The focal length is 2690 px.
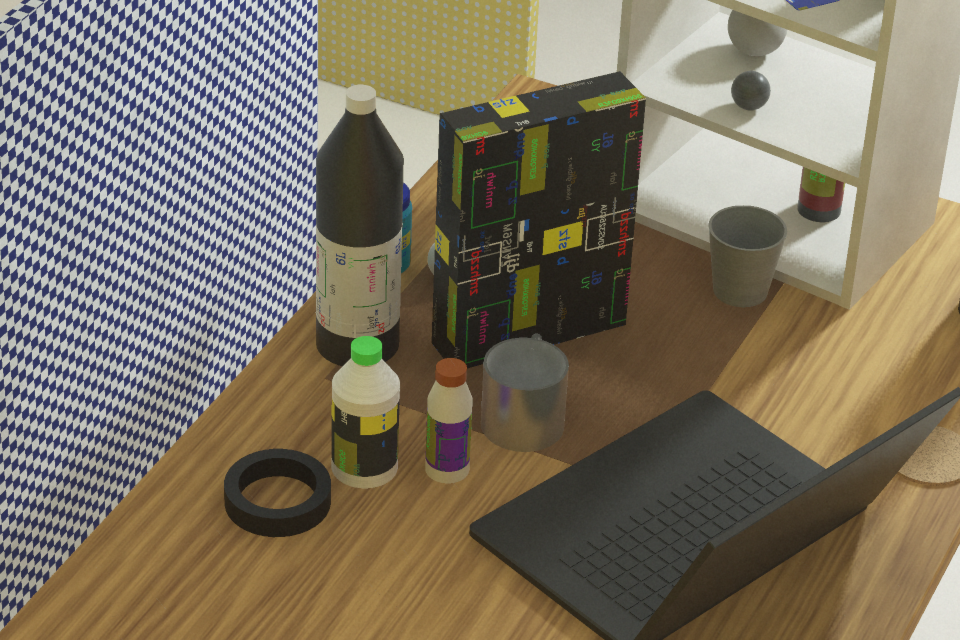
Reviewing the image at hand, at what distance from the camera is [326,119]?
442.8 cm

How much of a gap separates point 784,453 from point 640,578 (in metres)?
0.246

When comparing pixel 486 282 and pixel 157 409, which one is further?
pixel 157 409

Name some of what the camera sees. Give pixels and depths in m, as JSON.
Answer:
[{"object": "ball", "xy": [754, 34], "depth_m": 2.958}]

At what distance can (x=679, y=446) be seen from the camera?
269.7 cm

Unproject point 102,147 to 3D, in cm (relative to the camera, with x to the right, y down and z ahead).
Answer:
(-41.7, -19.1, 296.6)

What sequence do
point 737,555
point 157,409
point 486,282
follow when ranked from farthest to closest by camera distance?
point 157,409, point 486,282, point 737,555

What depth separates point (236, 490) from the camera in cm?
260.0

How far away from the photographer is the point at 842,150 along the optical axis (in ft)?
9.370

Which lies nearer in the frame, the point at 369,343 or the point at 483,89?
the point at 369,343

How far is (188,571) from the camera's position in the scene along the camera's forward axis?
8.339 ft

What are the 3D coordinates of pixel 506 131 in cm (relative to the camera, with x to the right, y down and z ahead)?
(2.6, -18.5, 264.0)

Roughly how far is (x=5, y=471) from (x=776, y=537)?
37.76 inches

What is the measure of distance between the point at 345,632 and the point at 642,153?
2.615 ft

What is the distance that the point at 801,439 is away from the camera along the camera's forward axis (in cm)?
273.3

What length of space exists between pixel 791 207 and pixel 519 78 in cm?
41.0

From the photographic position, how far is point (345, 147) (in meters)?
2.653

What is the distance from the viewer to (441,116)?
8.720 ft
